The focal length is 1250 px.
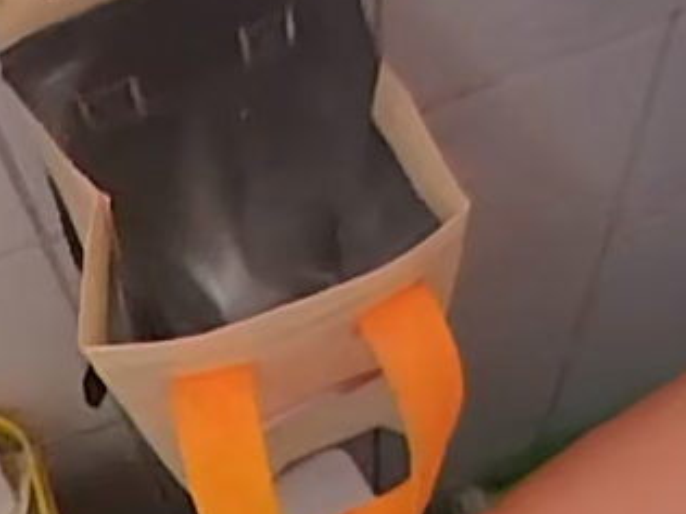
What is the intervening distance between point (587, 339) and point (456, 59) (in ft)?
1.228

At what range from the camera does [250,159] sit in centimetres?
57.5

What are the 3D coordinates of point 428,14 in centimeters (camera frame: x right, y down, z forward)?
(3.6, -10.2, 51.8)

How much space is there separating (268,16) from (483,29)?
0.154m

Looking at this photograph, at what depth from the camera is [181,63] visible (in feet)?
1.365

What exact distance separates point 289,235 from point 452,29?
0.141 m

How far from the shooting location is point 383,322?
383mm

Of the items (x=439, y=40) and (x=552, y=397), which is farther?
(x=552, y=397)

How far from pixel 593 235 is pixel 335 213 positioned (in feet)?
0.671

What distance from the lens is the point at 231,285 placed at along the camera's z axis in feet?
2.042

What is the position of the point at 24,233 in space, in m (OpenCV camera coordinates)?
(-0.133, -0.010, 0.524)

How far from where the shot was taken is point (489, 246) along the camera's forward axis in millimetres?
717

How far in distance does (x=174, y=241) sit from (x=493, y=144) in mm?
164

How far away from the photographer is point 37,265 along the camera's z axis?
54.8 cm

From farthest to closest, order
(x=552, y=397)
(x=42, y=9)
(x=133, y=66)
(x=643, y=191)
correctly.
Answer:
(x=552, y=397), (x=643, y=191), (x=133, y=66), (x=42, y=9)

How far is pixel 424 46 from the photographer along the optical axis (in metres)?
0.536

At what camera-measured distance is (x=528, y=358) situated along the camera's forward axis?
0.857 meters

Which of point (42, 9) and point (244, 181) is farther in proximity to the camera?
point (244, 181)

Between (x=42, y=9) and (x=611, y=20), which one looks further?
(x=611, y=20)

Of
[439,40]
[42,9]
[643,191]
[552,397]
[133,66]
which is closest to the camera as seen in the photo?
[42,9]

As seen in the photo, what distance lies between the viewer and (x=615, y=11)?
557mm

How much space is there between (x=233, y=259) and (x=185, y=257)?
0.024 m

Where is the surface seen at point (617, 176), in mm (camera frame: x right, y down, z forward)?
(154, -45, 703)
